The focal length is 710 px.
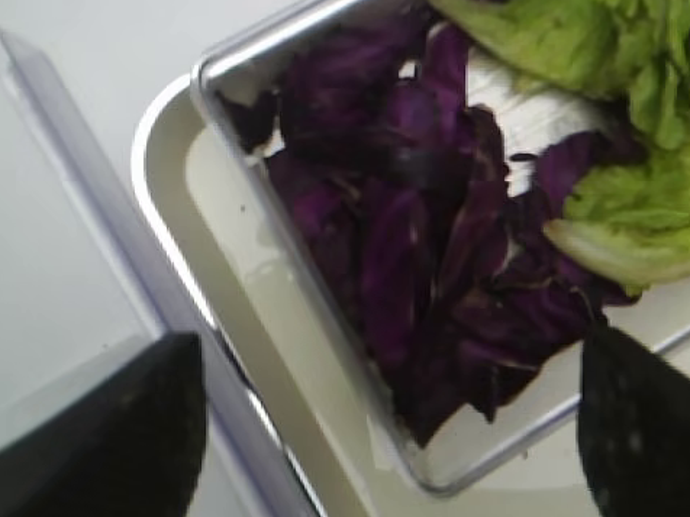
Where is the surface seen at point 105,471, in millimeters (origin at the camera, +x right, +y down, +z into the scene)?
(-28, 25, 87)

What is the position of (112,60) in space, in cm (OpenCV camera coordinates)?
(-7.6, -6.5, 23.6)

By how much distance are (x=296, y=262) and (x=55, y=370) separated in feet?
0.27

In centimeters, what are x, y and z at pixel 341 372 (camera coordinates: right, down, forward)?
(-0.1, 3.8, 23.9)

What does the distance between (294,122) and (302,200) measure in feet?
0.08

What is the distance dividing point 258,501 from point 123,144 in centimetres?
12.5

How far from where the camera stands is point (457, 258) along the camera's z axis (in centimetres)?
21.0

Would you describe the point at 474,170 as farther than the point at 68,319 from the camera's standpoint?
No

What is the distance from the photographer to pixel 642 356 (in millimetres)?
103

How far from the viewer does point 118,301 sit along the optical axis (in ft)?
0.78

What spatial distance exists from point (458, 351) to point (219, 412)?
0.269 ft

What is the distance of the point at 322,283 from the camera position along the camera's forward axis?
229 mm

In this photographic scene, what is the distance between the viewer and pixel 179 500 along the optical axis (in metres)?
0.11

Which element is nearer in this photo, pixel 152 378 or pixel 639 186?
pixel 152 378

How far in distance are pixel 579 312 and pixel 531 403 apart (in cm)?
3.8

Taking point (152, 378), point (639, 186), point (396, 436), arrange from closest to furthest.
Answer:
1. point (152, 378)
2. point (396, 436)
3. point (639, 186)

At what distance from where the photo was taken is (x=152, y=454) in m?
0.10

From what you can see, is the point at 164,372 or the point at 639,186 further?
the point at 639,186

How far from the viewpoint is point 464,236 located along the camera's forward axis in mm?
211

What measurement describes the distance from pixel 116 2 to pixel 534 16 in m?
0.14

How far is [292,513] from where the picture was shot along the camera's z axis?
0.793ft

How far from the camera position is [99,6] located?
0.23m

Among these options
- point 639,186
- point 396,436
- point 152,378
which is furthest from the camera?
point 639,186
